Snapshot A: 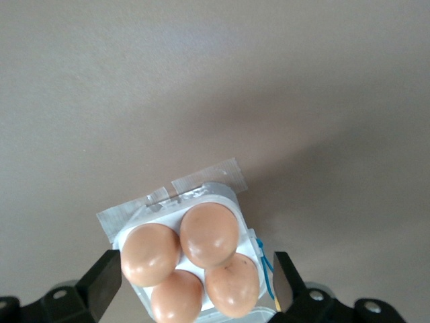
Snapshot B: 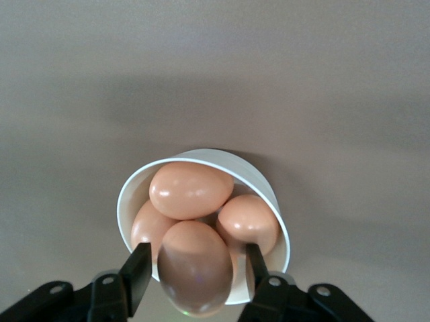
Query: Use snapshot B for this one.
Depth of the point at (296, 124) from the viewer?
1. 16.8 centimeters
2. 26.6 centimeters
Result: 1. 16.8 centimeters
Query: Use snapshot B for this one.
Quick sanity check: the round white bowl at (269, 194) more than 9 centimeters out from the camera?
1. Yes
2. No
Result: 1. Yes
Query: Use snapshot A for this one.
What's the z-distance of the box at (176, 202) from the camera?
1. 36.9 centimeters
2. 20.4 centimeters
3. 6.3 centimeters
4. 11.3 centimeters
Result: 2. 20.4 centimeters
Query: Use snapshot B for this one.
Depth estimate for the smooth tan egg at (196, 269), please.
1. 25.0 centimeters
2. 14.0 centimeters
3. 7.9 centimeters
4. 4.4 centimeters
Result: 2. 14.0 centimeters
